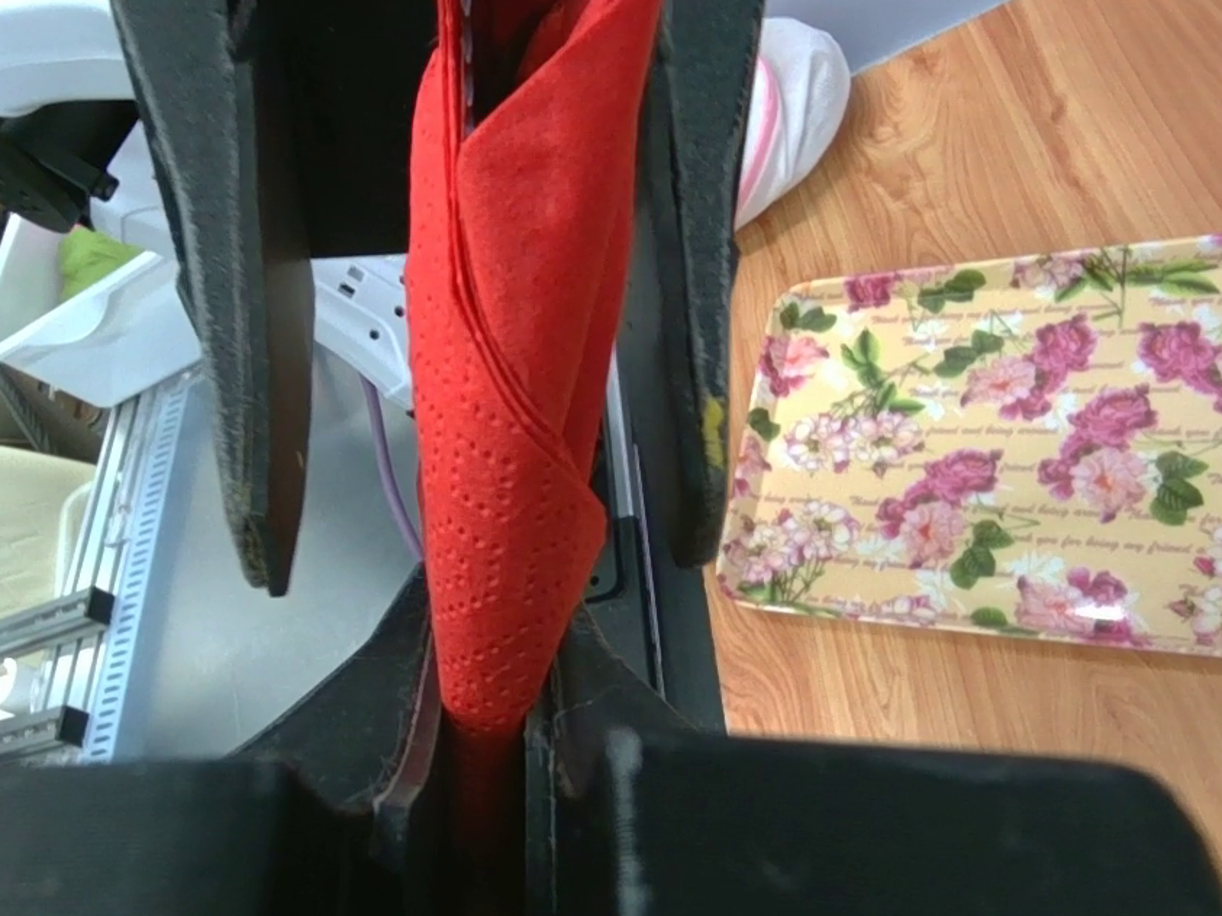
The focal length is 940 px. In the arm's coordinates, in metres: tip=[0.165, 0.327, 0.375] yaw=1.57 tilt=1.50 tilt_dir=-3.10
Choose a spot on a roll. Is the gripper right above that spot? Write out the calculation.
Roll: pixel (521, 418)
Going straight down, the gripper lands at: (483, 585)
Offset right in the picture ≈ 0.040 m
Offset up in the picture ≈ -0.023 m (measured parallel to the ground, though from here the point appears above the landing spot)
Picture right, in the arm's axes = (cos(yaw), sin(yaw)) = (cos(1.57), sin(1.57)) = (0.001, 1.000)
Picture up, in the arm's axes = (-sin(yaw), cos(yaw)) = (-1.000, 0.001)
Move = offset right · picture right + offset up · picture up = 0.040 · (0.001, 1.000) + (-0.023) · (-1.000, 0.001) = (0.023, 0.040) m
Target = tip + move = (0.165, 0.327) + (0.023, 0.040) = (0.188, 0.367) m
Distance to move = √(0.023² + 0.040²) = 0.046 m
Lined up (within 0.02 m)? 0.046 ≥ 0.02, so no
